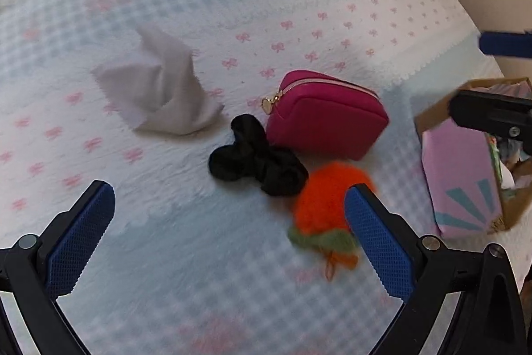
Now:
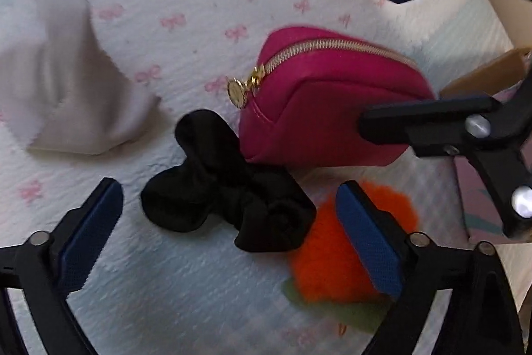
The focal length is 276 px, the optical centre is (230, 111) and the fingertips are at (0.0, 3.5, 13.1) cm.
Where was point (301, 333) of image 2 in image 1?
[299, 272]
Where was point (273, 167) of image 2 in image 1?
[284, 149]
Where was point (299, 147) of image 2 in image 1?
[300, 136]
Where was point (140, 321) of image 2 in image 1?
[194, 243]
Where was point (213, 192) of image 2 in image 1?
[251, 158]
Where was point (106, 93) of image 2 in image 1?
[194, 100]
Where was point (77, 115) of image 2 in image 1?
[176, 111]
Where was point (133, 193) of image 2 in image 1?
[202, 160]
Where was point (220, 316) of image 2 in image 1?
[246, 246]
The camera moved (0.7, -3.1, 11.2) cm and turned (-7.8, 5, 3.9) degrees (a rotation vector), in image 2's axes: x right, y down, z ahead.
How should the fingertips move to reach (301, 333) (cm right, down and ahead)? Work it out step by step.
Match in image 1: (299, 272)
Lens distortion: too large to triangulate
Estimated depth ~ 12.9 cm
Right of the camera ~ 4.5 cm
Down from the camera ~ 14.2 cm
Offset = (right, down, depth) - fingertips = (4.5, 14.2, 12.9) - (0.0, 3.5, 13.1) = (4.5, 10.7, -0.2) cm
Between the fingers? no
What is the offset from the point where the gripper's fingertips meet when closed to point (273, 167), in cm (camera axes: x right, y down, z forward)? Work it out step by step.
Match in image 1: (284, 149)
Lens distortion: small
Corrected for the turn = (284, 149) rotated by (7.8, -5, -3.9) degrees = (260, 108)
Disparity in y = 108 - 167 = -59 px
Pixels from centre = 108 - 111 = -3 px
Depth = (focal length * move down - pixels from centre * move ahead) / disparity = (276 * (-3.1) - (-3) * 11.2) / (-59) = (-855.6 - (-33.6)) / (-59) = -822 / (-59) = 13.9 cm
Right of the camera = (x - centre x) * depth / focal length = (273 - 230) * 13.9 / 276 = 2.2 cm
Down from the camera = (y - centre y) * depth / focal length = (167 - 111) * 13.9 / 276 = 2.8 cm
Offset = (right, down, depth) - fingertips = (2.2, 2.8, 13.9) - (0.0, 3.5, 13.1) = (2.2, -0.7, 0.8) cm
Between the fingers? maybe
